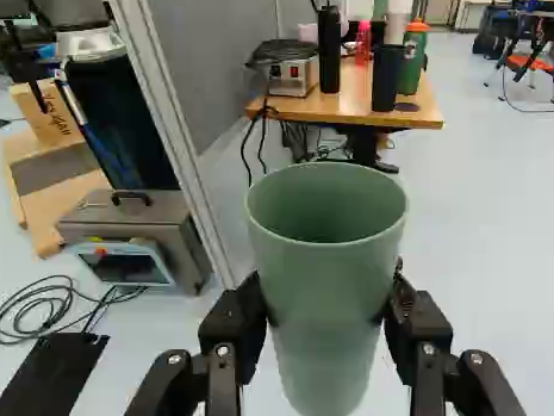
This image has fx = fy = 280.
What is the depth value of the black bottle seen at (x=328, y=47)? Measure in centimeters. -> Measured from the camera, the black bottle seen at (x=328, y=47) is 93.8 cm away.
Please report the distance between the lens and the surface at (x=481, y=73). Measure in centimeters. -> The camera sees the surface at (x=481, y=73) at a depth of 386.0 cm.
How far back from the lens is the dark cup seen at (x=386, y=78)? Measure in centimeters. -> The camera sees the dark cup seen at (x=386, y=78) at a depth of 78.4 cm.
